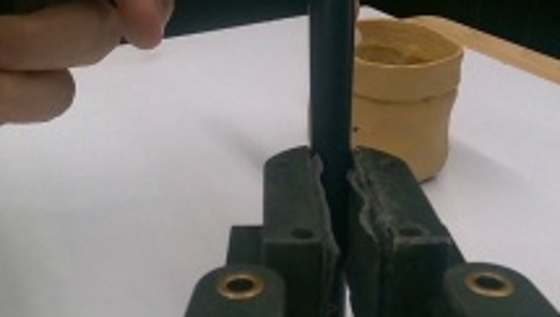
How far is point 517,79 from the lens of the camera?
1.524ft

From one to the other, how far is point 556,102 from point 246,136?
0.780 feet

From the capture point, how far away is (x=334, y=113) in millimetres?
88

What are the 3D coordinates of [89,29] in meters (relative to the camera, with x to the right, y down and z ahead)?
(-0.055, -0.037, 0.165)

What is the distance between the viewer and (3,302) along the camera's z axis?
23.8 centimetres

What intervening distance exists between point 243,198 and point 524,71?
1.136 feet

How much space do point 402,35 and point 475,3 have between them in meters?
1.35

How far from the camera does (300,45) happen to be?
534mm

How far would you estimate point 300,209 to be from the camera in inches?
3.05

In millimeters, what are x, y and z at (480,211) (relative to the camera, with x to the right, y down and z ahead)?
(107, 29, 302)

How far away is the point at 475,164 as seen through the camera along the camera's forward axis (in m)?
0.34

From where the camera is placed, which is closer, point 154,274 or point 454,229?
point 154,274

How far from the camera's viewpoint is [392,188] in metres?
0.08

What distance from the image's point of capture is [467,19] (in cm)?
154.9

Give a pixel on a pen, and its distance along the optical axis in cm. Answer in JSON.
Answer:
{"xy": [332, 16], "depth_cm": 8.5}

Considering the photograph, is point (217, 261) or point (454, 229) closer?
point (217, 261)

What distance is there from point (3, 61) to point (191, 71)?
320mm

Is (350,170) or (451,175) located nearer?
(350,170)
